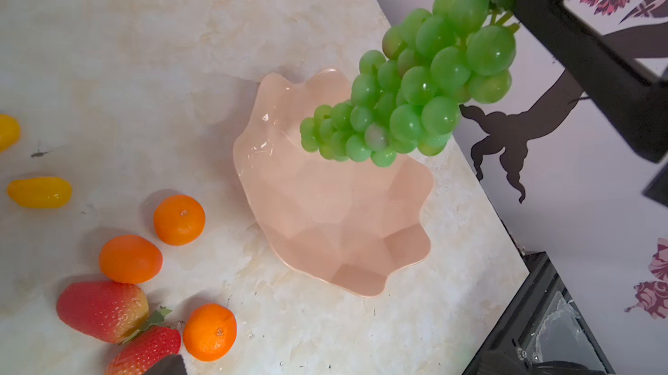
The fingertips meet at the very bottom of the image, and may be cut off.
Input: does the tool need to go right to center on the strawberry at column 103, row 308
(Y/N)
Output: N
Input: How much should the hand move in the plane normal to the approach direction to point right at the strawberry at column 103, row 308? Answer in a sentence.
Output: Aligning the claw with the strawberry at column 103, row 308 in gripper coordinates takes 16.2 cm left and 8.1 cm down.
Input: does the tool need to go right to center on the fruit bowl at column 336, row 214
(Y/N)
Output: Y
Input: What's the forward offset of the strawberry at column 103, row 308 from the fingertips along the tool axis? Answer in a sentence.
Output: Depth-wise, along the approach, the strawberry at column 103, row 308 lies in front of the fingers by 10.5 cm.
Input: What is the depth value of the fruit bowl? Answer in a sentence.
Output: The scene depth at the fruit bowl is 39.1 cm.
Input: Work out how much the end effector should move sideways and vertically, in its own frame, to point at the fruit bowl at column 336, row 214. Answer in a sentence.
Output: The alignment correction needed for the fruit bowl at column 336, row 214 in the gripper's frame is 1.1 cm right and 10.5 cm down.
